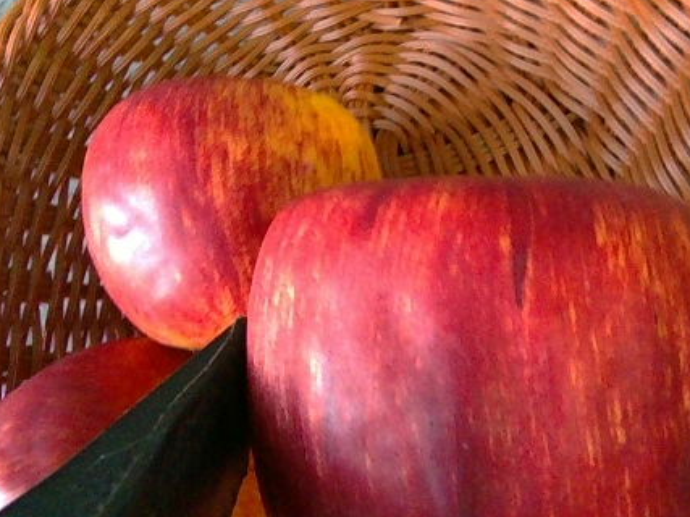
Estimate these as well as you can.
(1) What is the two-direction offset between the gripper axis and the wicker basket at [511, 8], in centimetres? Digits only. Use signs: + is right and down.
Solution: [+2.0, -2.1]
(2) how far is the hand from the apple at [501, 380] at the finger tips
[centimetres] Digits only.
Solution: 3.1
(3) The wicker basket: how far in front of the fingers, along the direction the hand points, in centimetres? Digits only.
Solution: 12.9
